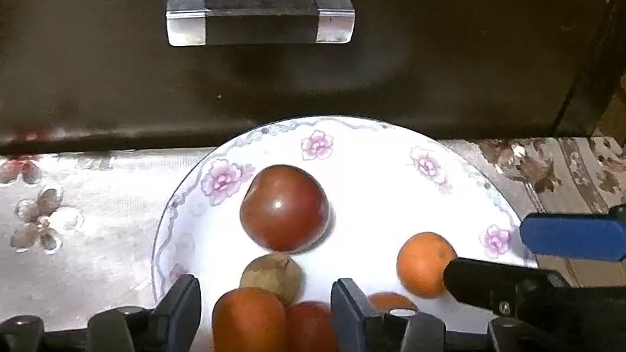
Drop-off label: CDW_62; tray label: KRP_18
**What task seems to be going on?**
Picking up fruit from a plate

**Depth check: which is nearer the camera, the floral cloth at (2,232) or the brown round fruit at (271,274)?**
brown round fruit

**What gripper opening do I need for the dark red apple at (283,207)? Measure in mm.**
42

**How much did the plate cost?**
The photo can't show what the plate cost.

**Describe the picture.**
Black gripper fingers reach over a white floral plate holding several round red, orange and brown fruits or vegetables, on a patterned tablecloth.

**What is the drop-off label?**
CDW_62

